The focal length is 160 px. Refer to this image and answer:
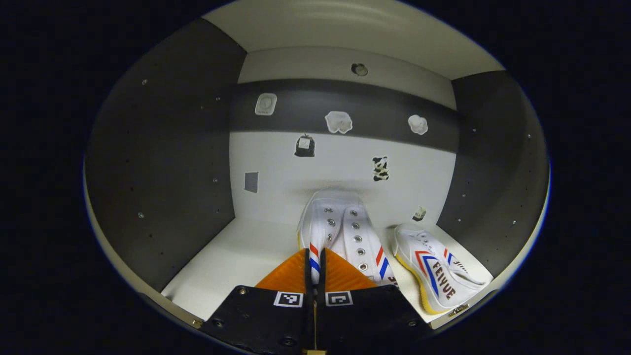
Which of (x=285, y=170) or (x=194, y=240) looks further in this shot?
(x=285, y=170)

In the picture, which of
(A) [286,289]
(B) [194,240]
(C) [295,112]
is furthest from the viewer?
(C) [295,112]

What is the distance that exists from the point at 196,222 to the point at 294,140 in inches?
9.04

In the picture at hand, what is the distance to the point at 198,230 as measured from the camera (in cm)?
19.1

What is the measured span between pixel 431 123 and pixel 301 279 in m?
0.351

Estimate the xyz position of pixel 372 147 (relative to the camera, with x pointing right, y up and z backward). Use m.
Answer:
(0.104, 0.065, -0.263)

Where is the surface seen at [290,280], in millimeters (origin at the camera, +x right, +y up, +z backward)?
(-16, -74, -82)

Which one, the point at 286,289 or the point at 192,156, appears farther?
the point at 192,156

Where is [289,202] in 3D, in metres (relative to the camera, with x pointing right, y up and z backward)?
(-0.050, -0.052, -0.309)

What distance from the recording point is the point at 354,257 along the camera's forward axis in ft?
0.413

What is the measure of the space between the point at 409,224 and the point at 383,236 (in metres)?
0.063

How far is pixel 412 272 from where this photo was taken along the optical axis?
16.3 centimetres

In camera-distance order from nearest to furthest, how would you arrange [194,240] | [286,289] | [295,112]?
1. [286,289]
2. [194,240]
3. [295,112]

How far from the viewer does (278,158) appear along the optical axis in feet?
0.920

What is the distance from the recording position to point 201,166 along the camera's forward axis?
200mm

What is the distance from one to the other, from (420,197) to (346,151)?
0.655 feet

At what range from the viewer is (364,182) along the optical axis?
286 millimetres

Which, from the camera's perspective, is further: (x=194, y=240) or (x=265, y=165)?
(x=265, y=165)

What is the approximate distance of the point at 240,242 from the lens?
23.9cm

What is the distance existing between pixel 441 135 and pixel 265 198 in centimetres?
40.0

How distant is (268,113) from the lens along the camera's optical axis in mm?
254

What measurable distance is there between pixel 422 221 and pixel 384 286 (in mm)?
319

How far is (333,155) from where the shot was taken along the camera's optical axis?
0.273 meters
